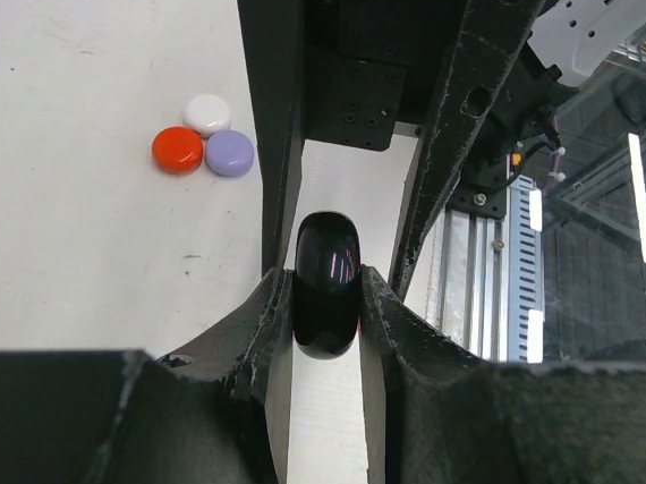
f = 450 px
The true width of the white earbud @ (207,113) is 2 inches.
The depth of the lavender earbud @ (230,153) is 17 inches.
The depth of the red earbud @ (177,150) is 17 inches.
